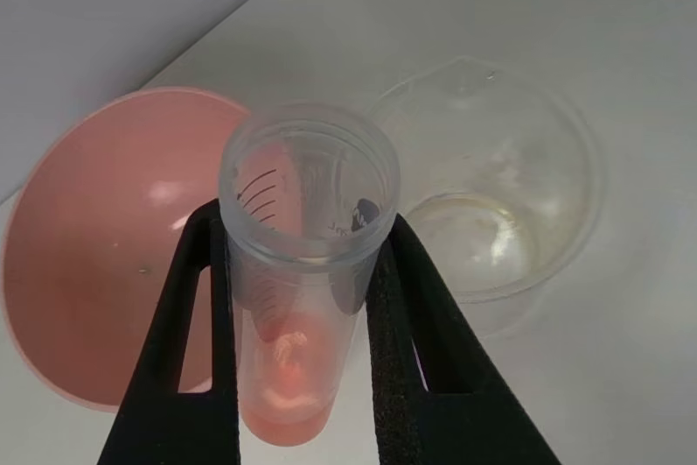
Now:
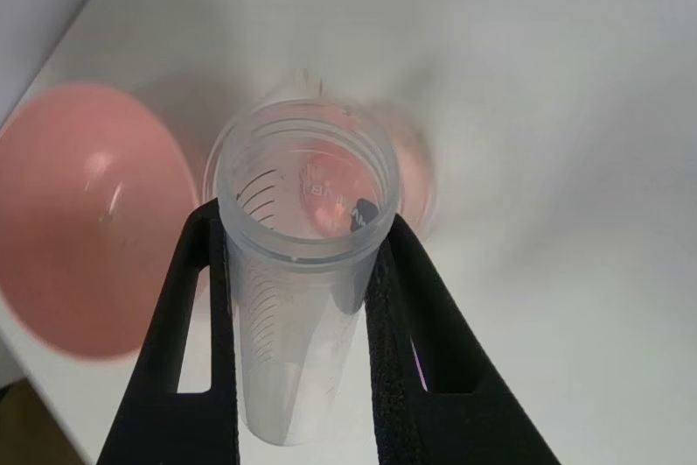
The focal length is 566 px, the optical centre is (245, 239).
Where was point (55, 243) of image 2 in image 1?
[87, 276]
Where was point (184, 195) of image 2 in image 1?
hidden
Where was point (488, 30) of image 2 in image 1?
[610, 97]
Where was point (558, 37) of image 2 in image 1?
[688, 106]
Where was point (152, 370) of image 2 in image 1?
on the gripper
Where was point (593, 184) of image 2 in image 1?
out of view
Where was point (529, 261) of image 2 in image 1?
[681, 339]
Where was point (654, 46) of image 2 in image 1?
out of view
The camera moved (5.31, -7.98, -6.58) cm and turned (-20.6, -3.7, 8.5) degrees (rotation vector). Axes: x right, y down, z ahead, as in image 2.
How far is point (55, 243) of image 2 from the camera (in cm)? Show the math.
In image 1: (87, 276)
Lens distortion: small
Without the rotation = (87, 276) rotated by (20.6, 3.7, -8.5) degrees = (113, 91)
Shift in y = 91 - 243 = -152 px
Pixels from centre = 91 - 239 = -148 px
Depth = (focal length * move down - pixels from centre * move ahead) / shift = (566 * (-7.98) - (-148) * (-6.58)) / (-152) = (-4516.68 - 973.84) / (-152) = -5490.52 / (-152) = 36.1 cm
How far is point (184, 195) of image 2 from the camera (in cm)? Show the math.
In image 1: hidden, so can't triangulate
Depth: about 34.4 cm
